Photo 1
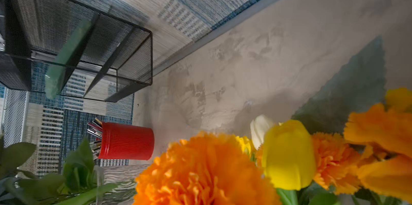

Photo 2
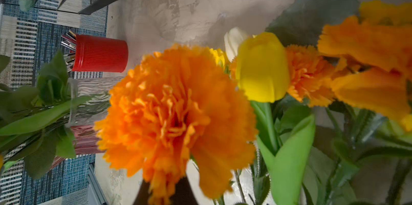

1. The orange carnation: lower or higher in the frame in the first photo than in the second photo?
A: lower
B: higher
A
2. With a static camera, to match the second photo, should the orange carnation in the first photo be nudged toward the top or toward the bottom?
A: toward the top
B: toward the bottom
A
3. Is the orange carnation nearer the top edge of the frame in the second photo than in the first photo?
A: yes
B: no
A
